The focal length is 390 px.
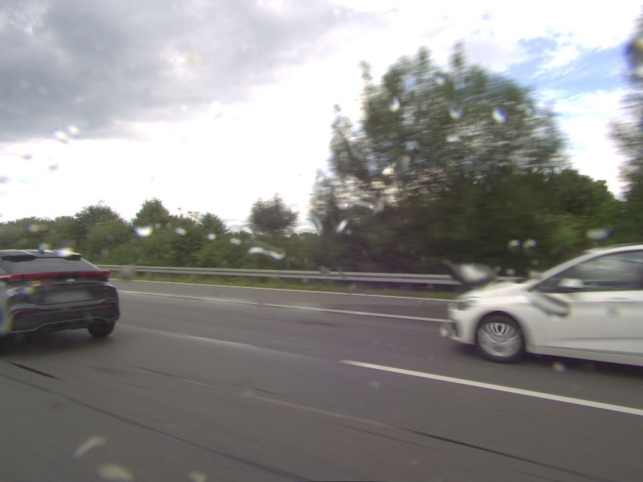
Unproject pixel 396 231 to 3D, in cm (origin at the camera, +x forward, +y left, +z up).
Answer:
(1837, -355, 45)

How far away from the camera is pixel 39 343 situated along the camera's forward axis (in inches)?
202

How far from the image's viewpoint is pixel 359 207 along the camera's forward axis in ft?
53.4

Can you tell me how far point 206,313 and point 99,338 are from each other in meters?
3.12

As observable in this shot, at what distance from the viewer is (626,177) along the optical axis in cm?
1214

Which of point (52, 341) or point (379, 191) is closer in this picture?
point (52, 341)

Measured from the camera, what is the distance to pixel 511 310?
516 cm

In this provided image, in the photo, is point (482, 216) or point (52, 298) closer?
point (52, 298)

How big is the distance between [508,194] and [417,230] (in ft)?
12.9

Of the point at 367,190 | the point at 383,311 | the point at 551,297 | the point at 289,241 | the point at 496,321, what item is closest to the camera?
the point at 551,297

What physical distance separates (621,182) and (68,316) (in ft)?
52.9

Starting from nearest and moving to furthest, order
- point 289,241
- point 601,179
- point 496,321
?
point 496,321 < point 289,241 < point 601,179

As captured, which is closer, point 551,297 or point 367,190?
point 551,297

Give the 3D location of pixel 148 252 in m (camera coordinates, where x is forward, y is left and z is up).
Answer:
(29.60, 12.61, -0.78)

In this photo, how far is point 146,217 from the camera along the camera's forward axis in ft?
174

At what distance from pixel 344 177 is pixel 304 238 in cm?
730

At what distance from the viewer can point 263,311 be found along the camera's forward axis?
33.2 feet

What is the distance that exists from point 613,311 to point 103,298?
6606 millimetres

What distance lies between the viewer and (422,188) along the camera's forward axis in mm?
16792

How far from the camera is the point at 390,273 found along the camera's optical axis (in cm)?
1779

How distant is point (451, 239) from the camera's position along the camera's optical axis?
51.1ft

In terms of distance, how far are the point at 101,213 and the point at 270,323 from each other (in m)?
63.6

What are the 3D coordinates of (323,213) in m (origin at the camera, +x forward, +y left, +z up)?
(18.24, -0.12, 1.24)
